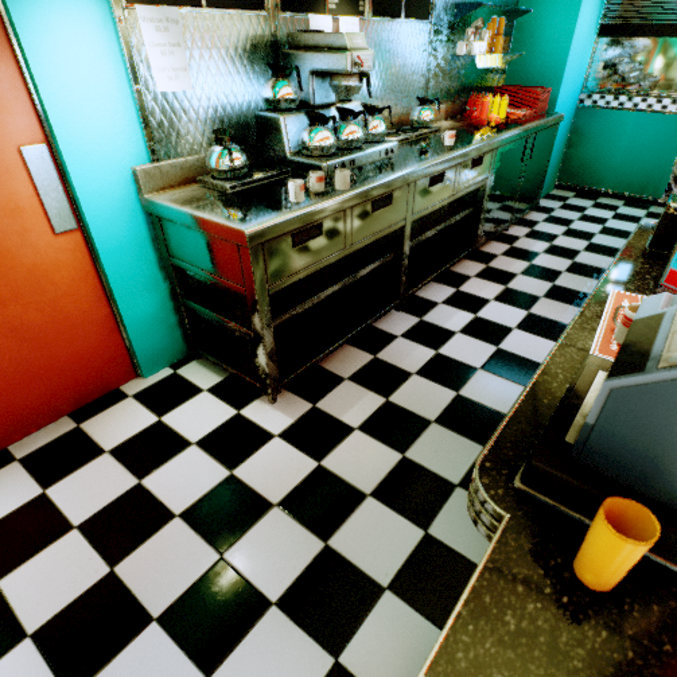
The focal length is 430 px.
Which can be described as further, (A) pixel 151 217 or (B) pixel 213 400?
(B) pixel 213 400

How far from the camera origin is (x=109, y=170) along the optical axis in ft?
7.81

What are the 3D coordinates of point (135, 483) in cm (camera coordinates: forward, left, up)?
(225, 106, -77)

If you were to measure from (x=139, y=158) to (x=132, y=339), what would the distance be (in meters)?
1.08

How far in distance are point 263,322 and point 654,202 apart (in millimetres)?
6261

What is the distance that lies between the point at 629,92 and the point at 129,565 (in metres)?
7.38

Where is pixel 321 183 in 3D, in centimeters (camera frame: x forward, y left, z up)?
(253, 10, 88)

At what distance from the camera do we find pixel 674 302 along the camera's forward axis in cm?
84

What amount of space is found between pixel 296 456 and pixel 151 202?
1626 millimetres

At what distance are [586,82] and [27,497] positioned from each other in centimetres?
753

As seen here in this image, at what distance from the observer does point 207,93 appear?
2.63 m

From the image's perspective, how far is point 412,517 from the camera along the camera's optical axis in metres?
2.04

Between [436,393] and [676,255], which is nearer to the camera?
[676,255]

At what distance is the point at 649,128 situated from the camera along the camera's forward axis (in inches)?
224

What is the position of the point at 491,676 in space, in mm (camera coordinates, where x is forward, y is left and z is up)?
(574, -217, -478)

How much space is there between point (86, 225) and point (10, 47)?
77 cm

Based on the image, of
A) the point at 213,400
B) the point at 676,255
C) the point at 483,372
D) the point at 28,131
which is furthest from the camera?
the point at 483,372

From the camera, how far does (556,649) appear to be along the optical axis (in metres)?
0.60

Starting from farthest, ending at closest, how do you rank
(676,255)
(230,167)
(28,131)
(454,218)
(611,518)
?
(454,218), (230,167), (28,131), (676,255), (611,518)

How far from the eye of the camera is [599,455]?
0.74 m

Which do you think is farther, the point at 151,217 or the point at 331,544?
the point at 151,217

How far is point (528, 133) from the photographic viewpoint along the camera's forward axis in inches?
177

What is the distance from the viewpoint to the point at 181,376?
300 centimetres
